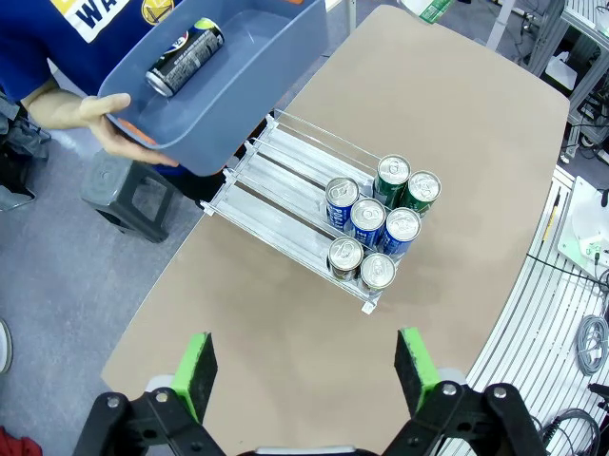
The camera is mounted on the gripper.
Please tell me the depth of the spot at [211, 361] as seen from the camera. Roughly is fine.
Depth: 137 mm.

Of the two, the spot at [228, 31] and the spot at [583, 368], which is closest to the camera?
The spot at [228, 31] is the nearer one.

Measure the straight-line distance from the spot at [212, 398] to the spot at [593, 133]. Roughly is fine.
Estimated: 2178 mm.

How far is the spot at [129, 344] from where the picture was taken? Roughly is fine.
I'd estimate 613 mm.

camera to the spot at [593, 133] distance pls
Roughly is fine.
Around 1403 mm.

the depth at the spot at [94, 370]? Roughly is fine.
Roughly 1445 mm from the viewpoint.

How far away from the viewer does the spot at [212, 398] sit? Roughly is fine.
Roughly 571 mm.

